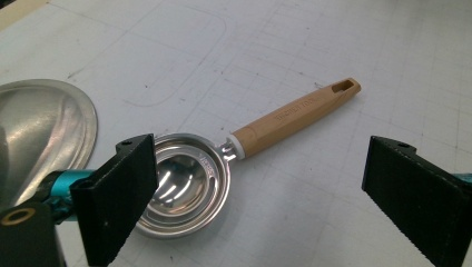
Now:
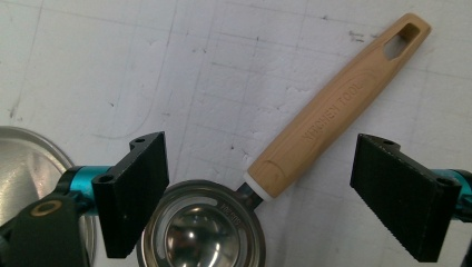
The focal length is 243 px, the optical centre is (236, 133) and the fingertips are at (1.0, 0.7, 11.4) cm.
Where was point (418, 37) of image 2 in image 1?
[352, 87]
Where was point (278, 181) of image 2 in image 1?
[251, 139]
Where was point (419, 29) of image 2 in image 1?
[353, 84]
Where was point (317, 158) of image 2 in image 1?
[281, 143]
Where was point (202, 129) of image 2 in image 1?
[204, 113]
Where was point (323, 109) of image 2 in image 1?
[290, 106]
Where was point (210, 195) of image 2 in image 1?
[197, 147]
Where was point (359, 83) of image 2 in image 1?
[315, 98]
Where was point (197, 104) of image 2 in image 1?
[207, 98]
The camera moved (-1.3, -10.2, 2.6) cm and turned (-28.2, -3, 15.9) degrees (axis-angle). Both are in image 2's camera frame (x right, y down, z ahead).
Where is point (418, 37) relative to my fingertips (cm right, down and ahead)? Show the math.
Match in image 1: (352, 87)
Lens distortion: small
With the camera's turn undone = (352, 87) rotated by (28.2, 3, -15.9) degrees = (364, -115)
Parallax in y = -115 - 37 = -152 px
Pixels from centre = -115 - 133 = -248 px
Depth = (focal length × move down - pixels from centre × move ahead) / parallax = (243 × (-10.2) - (-248) × 2.6) / (-152) = (-2478.6 - (-644.8)) / (-152) = -1833.8 / (-152) = 12.1 cm
Right of the camera ≈ 9.2 cm
Down from the camera ≈ -4.9 cm
Offset = (right, down, depth) - fingertips = (9.2, -4.9, 12.1) - (1.0, 0.7, 11.4) = (8.2, -5.6, 0.7) cm
Would the fingertips close on that exact spot? no
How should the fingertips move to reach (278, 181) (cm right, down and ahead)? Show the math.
Match in image 1: (251, 139)
Lens distortion: small
With the camera's turn undone = (251, 139) rotated by (28.2, 3, -15.9) degrees = (250, 5)
Parallax in y = 5 - 181 = -176 px
Pixels from centre = 5 - 133 = -128 px
Depth = (focal length × move down - pixels from centre × move ahead) / parallax = (243 × (-10.2) - (-128) × 2.6) / (-176) = (-2478.6 - (-332.8)) / (-176) = -2145.8 / (-176) = 12.2 cm
Right of the camera = (x - centre x) × depth / focal length = (278 - 236) × 12.2 / 243 = 2.1 cm
Down from the camera = (y - centre y) × depth / focal length = (181 - 133) × 12.2 / 243 = 2.4 cm
Offset = (right, down, depth) - fingertips = (2.1, 2.4, 12.2) - (1.0, 0.7, 11.4) = (1.1, 1.7, 0.8) cm
Would the fingertips close on that exact spot? no
